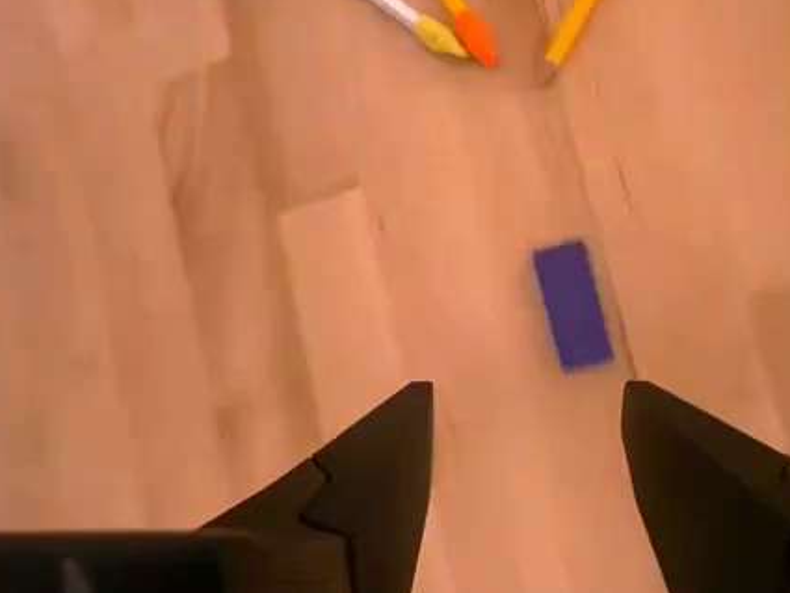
- Counting pixel columns from the left edge, does the blue eraser at 562,261 come before the middle column?
- No.
- If this photo were turned upside down, which would then appear lower in it: the blue eraser at 562,261 or the orange-yellow pencil at 474,34?
- The orange-yellow pencil.
